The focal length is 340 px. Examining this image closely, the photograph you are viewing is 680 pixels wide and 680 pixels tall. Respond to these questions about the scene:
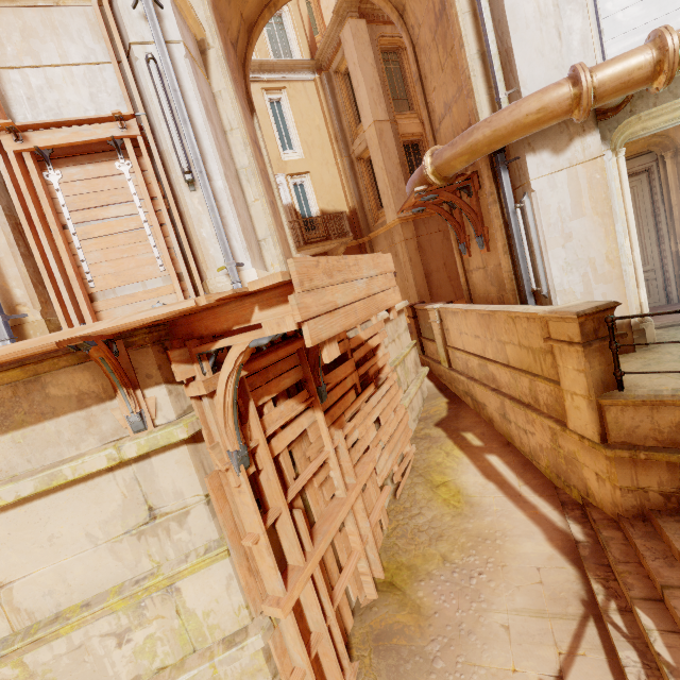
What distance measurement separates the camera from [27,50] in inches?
175

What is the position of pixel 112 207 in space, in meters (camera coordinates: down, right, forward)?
(-1.85, -3.19, 4.76)

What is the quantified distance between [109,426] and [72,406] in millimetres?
335

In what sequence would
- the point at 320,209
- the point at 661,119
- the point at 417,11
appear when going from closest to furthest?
the point at 661,119, the point at 417,11, the point at 320,209

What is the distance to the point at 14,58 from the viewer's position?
4410 mm

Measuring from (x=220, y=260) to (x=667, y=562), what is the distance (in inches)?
265

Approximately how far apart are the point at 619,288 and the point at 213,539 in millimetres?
6703

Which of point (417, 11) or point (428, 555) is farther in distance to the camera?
point (417, 11)

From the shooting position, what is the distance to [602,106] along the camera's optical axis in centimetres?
499

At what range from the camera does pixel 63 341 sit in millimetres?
2217

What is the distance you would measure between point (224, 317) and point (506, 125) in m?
5.16

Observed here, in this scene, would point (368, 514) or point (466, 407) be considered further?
point (466, 407)

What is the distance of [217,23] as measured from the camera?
6.41 m

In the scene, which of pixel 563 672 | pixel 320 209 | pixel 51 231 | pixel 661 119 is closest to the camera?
pixel 563 672

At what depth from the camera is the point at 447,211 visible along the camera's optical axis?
7.99 metres

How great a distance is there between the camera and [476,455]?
7281 millimetres

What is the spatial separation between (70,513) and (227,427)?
1.47 metres

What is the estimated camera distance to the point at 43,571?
113 inches

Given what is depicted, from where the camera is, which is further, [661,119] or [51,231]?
[661,119]

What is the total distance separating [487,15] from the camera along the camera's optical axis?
5.44m

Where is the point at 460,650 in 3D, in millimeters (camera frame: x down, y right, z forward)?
(3735, 1449, 4086)

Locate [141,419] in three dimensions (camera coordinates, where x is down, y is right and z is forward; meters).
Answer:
(0.70, -1.75, 3.01)

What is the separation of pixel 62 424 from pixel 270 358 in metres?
1.90
